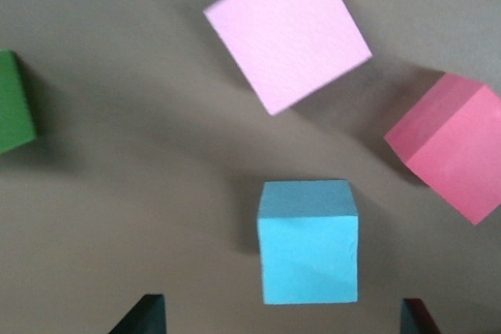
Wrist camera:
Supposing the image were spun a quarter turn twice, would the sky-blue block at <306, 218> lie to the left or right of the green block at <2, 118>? Left
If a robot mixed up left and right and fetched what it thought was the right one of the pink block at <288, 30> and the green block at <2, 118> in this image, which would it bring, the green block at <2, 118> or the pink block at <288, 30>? The green block
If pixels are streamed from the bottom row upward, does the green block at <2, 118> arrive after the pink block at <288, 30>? No
